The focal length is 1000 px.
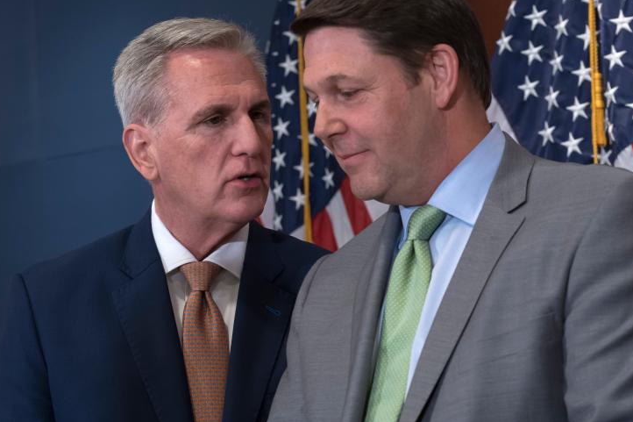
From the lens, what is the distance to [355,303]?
167cm

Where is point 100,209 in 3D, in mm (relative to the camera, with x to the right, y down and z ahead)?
(-923, -8, 4274)

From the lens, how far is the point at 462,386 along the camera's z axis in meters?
1.40

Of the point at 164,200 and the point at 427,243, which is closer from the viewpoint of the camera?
the point at 427,243

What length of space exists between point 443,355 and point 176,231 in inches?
34.9

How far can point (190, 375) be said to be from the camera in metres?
2.03

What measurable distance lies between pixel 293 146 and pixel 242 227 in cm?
150

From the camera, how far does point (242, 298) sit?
2.07 meters

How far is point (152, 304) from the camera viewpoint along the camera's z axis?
2052mm

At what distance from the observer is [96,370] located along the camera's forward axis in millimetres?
2012

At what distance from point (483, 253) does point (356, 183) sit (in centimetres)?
26

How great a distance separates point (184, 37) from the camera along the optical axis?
217cm

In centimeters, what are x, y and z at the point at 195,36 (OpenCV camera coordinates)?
(-26, -37, 216)

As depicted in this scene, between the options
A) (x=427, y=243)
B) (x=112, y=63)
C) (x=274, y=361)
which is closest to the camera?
(x=427, y=243)

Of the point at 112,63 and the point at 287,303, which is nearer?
the point at 287,303

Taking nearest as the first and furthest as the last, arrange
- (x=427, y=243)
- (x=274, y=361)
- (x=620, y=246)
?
(x=620, y=246) < (x=427, y=243) < (x=274, y=361)

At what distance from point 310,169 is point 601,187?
2.26 metres

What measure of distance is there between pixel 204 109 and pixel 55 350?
1.91 ft

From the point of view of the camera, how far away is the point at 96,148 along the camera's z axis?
4280mm

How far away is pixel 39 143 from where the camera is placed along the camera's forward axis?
443 centimetres

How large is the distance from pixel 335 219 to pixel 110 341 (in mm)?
1654

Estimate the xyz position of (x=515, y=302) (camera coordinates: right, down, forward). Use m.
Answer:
(0.28, 0.13, 1.41)

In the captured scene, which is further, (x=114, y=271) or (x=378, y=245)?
(x=114, y=271)
